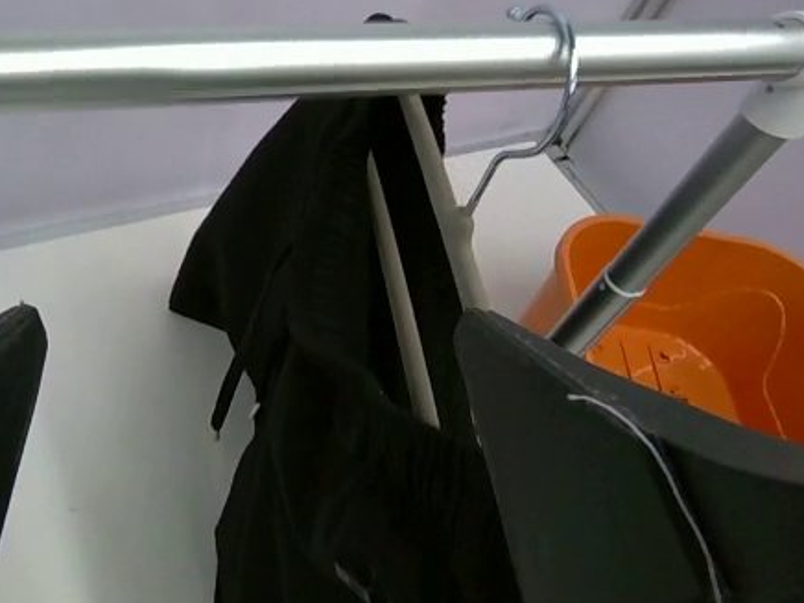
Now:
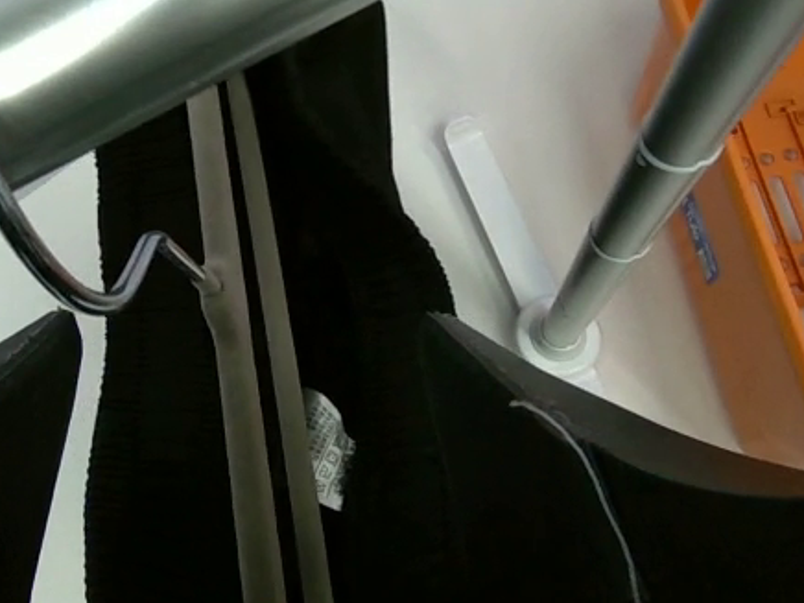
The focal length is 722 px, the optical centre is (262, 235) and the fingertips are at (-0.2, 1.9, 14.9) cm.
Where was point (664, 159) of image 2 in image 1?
[619, 286]
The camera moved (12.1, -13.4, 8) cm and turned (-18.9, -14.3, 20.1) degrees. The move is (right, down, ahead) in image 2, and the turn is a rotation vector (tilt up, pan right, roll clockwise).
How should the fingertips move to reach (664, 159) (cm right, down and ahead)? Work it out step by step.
Match in image 1: (619, 286)
Lens distortion: small
Corrected for the turn = (619, 286) rotated by (18.9, 14.3, -20.1) degrees = (862, -166)
Shift in y = -166 − 159 = -325 px
Pixels from centre = -166 − 235 = -401 px
Depth = (focal length × move down − pixels from centre × move ahead) / shift = (722 × (-13.4) − (-401) × 8) / (-325) = (-9674.8 − (-3208)) / (-325) = -6466.8 / (-325) = 19.9 cm
Right of the camera = (x − centre x) × depth / focal length = (664 − 262) × 19.9 / 722 = 11.1 cm
Down from the camera = (y − centre y) × depth / focal length = (159 − 235) × 19.9 / 722 = -2.1 cm
Offset = (right, down, depth) − fingertips = (11.1, -2.1, 19.9) − (-0.2, 1.9, 14.9) = (11.3, -4.0, 5.0) cm
Between the fingers? no
